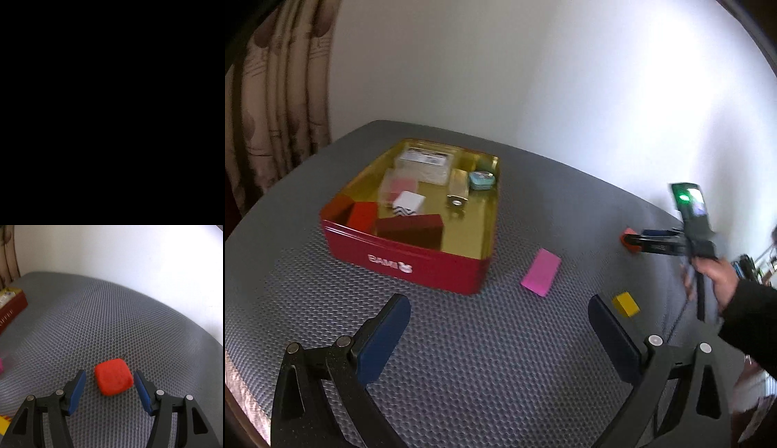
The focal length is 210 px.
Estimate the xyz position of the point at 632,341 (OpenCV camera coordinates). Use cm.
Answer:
(5.1, 4.1, 6.1)

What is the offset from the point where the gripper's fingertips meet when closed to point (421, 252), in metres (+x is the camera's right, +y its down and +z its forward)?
(-0.062, -0.020, 0.028)

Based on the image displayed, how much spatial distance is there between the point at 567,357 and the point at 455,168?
1.033 ft

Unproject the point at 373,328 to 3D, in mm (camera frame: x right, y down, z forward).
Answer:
(-49, 37, 65)

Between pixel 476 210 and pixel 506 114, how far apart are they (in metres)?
0.33

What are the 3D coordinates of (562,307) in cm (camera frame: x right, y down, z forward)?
(6.8, 8.0, 21.1)

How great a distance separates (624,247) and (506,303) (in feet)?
0.82

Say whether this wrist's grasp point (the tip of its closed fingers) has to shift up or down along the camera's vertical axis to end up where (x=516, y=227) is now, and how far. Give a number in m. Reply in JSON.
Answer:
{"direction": "up", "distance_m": 0.044}

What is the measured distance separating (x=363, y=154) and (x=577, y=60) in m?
0.52

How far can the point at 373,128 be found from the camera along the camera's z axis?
17.11 inches

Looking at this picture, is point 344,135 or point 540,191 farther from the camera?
point 344,135

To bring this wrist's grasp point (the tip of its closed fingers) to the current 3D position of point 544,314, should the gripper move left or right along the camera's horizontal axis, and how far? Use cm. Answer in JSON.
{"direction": "right", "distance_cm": 4.5}

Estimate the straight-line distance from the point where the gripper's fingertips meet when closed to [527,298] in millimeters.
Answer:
90

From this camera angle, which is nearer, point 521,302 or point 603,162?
point 521,302

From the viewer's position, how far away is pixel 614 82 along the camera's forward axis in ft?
1.16

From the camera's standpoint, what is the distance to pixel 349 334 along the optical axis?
0.427 ft

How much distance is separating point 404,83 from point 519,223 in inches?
19.89

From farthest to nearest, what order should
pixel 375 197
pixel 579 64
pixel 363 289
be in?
pixel 579 64 > pixel 375 197 > pixel 363 289

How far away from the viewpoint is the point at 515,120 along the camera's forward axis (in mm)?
475

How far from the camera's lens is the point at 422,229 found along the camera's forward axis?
206 millimetres

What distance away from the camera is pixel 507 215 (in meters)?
0.30

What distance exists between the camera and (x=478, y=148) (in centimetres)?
46.1

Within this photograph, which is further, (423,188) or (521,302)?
(423,188)

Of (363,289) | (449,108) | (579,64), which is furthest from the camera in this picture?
(449,108)

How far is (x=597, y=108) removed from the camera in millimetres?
414

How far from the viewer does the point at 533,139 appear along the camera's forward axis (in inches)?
19.68

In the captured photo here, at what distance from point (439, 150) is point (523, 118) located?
265mm
